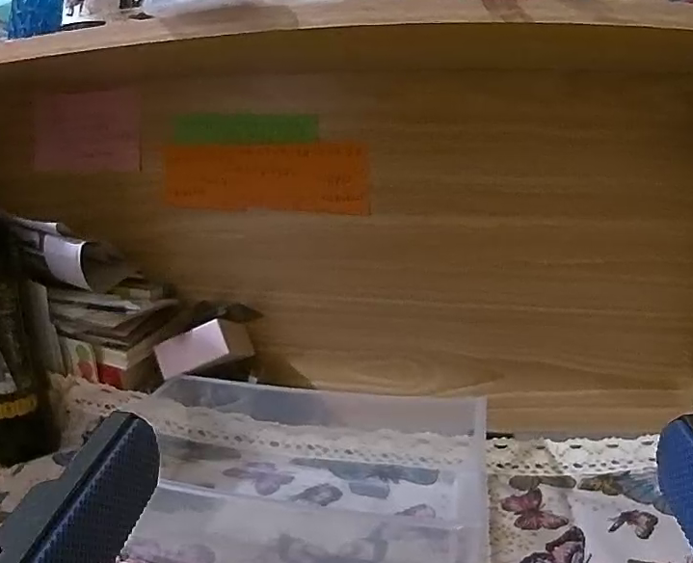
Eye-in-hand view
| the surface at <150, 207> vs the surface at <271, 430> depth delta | 8 centimetres |
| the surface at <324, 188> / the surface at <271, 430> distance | 22 centimetres |
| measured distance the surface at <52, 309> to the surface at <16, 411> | 10 centimetres |
